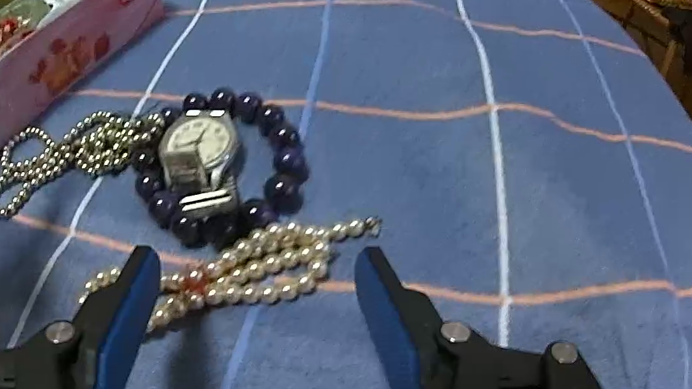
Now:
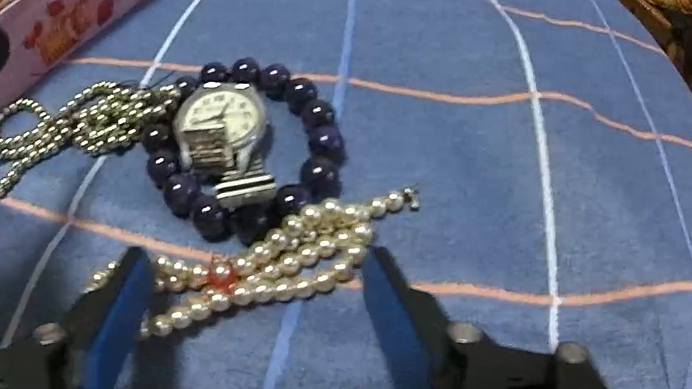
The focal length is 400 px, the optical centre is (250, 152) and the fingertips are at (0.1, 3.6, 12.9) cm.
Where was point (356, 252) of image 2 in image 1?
[317, 267]
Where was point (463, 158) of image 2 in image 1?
[419, 171]
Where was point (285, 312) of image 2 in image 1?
[248, 312]
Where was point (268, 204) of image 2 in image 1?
[234, 215]
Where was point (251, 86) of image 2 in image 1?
[227, 113]
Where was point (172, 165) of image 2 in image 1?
[157, 183]
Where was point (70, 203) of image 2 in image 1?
[72, 218]
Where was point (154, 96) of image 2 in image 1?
[143, 124]
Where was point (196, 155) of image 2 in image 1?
[175, 175]
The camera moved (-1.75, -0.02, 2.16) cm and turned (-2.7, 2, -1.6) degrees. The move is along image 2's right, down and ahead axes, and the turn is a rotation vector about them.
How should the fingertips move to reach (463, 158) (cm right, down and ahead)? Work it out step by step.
In image 1: (419, 171)
Lens distortion: too large to triangulate
Depth by eye ≈ 14.1 cm
Right of the camera ≈ 8.4 cm
Down from the camera ≈ 0.2 cm
From the fingertips = (right, down, depth) − fingertips = (8.4, 0.2, 14.1) − (0.1, 3.6, 12.9) = (8.3, -3.4, 1.2) cm
Between the fingers? no
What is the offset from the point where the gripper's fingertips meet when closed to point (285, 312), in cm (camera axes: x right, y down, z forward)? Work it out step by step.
In image 1: (248, 312)
Lens distortion: small
Without the rotation = (248, 312) rotated by (2.7, -2, 1.6) degrees = (230, 290)
Parallax in x = 230 − 285 = -55 px
Pixels from centre = 230 − 250 = -20 px
Depth = (focal length × move right − pixels from centre × move ahead) ÷ parallax = (400 × (-1.75) − (-20) × 2.16) ÷ (-55) = (-700 − (-43.2)) ÷ (-55) = -656.8 ÷ (-55) = 11.9 cm
Right of the camera ≈ 1.1 cm
Down from the camera ≈ 5.1 cm
From the fingertips = (right, down, depth) − fingertips = (1.1, 5.1, 11.9) − (0.1, 3.6, 12.9) = (1.0, 1.5, -1.0) cm
Between the fingers? maybe
